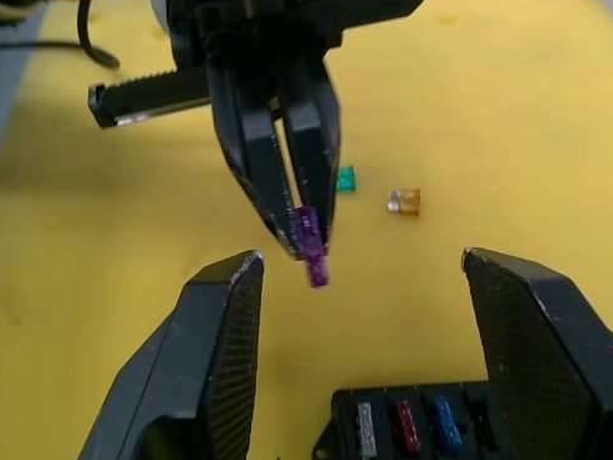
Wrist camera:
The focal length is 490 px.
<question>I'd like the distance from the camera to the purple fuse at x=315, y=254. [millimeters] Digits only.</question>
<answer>119</answer>
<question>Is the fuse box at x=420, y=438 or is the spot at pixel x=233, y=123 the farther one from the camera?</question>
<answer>fuse box at x=420, y=438</answer>
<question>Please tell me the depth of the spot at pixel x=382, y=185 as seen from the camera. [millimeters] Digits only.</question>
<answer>294</answer>
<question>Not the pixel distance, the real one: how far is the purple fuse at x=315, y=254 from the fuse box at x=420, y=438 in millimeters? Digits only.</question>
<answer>107</answer>
